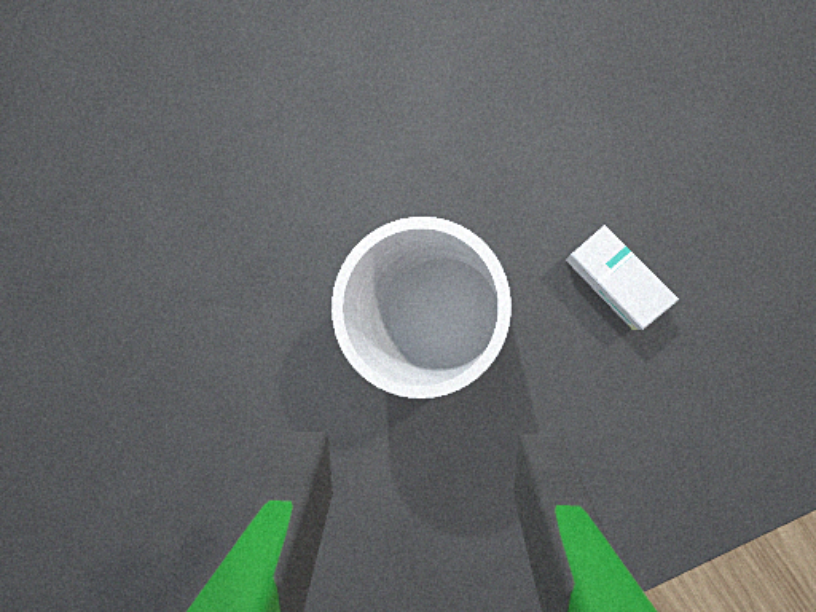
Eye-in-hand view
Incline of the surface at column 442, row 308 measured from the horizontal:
0 degrees
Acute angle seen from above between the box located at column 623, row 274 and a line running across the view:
49 degrees
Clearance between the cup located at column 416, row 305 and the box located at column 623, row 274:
3.8 cm
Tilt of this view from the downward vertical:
11 degrees
